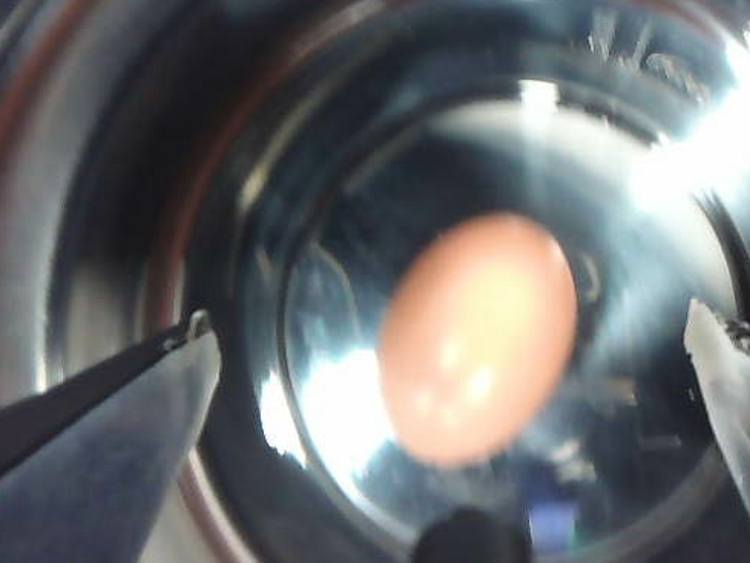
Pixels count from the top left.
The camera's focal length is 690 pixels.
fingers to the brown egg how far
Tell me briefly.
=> Roughly 0.01 m.
